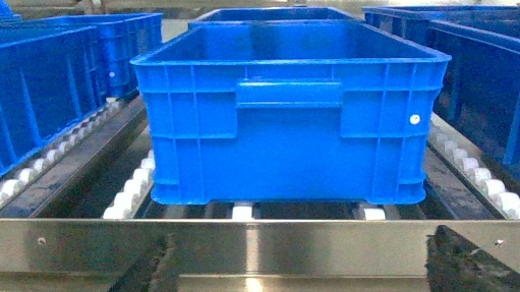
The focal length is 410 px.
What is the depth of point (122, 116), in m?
0.758
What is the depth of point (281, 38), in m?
0.802
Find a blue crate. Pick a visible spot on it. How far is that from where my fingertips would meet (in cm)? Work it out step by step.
Where the fingertips would meet: pixel (292, 260), depth ≈ 10.1 cm
Blue crate: pixel (290, 109), depth ≈ 41.1 cm
Ahead = object depth − fingertip depth = 41.1 − 10.1 = 31.0 cm
Right of the fingertips ≈ 2.5 cm
Down from the fingertips ≈ -8.2 cm
Distance = √(ahead² + right² + down²) = √(31.0² + 2.5² + (-8.2)²) = 32.2 cm
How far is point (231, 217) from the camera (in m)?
0.463
